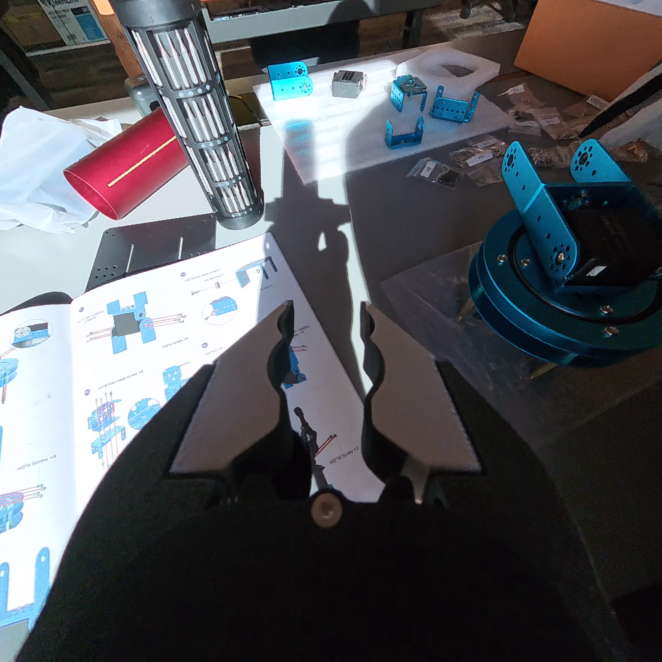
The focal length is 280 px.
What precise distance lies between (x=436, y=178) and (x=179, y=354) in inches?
13.61

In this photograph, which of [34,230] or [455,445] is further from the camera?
[34,230]

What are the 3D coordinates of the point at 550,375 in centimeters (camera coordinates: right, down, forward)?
(17.5, 3.6, 22.2)

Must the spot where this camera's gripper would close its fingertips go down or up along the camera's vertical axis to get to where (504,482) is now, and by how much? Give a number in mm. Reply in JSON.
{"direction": "down", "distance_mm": 47}

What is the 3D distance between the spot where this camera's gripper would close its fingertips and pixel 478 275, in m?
0.113

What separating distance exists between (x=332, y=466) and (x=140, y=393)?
0.164 meters

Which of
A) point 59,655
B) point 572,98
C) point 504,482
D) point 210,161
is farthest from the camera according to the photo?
point 572,98

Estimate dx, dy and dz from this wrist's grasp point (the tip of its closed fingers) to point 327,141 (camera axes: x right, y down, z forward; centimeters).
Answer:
(-0.5, -24.6, 23.0)

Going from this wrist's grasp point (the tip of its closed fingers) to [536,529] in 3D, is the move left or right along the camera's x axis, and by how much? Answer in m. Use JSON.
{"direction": "right", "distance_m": 0.039}

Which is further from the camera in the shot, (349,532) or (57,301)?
(57,301)

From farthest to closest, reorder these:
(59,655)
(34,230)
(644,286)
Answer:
(34,230), (644,286), (59,655)

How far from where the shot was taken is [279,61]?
130.1cm

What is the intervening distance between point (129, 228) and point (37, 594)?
325 millimetres

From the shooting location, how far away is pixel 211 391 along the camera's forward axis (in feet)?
0.268

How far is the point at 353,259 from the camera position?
28.8 cm

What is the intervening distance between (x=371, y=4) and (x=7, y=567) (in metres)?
1.476

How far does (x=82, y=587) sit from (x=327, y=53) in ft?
6.023

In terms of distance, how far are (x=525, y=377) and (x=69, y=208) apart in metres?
0.492

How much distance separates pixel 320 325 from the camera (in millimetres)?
253

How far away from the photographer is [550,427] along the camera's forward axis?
204 mm

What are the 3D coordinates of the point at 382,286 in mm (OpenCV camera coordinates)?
(50, -43, 269)

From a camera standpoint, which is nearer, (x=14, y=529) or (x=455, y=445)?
(x=455, y=445)

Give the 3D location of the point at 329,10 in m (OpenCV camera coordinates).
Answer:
(-0.004, -1.048, 0.910)

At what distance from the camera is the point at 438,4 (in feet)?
3.152

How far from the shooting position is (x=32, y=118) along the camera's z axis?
12.63 inches

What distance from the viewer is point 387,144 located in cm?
37.3

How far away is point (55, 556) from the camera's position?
0.174 m
